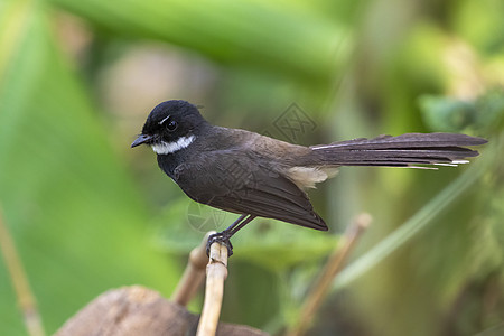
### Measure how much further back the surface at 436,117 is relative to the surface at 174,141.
approximately 0.128 m

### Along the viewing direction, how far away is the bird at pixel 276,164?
approximately 0.607 m

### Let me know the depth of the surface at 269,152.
approximately 0.613 m

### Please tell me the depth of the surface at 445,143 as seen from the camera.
approximately 0.535 m

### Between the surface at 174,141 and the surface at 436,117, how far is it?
approximately 0.201 m

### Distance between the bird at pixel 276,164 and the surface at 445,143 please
approximately 0.107 m

